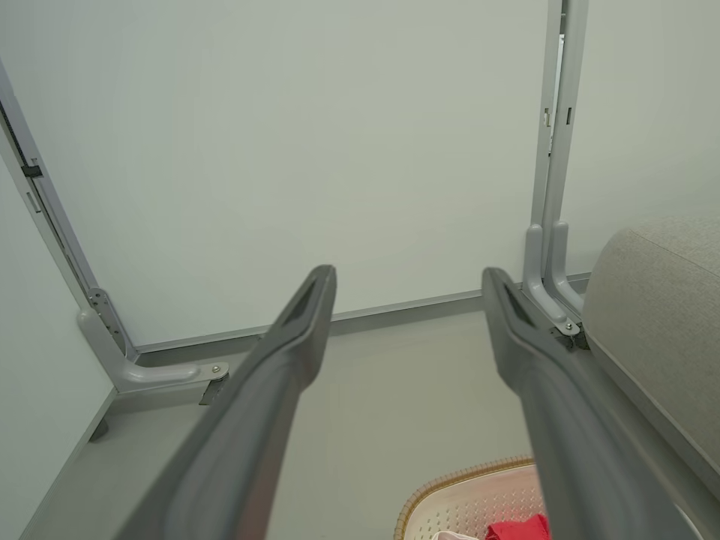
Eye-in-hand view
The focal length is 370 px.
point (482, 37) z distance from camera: 65 centimeters
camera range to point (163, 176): 71 centimeters
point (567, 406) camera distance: 6 centimeters
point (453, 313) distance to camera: 94 centimeters
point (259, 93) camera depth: 66 centimeters
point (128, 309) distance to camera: 82 centimeters
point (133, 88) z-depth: 64 centimeters
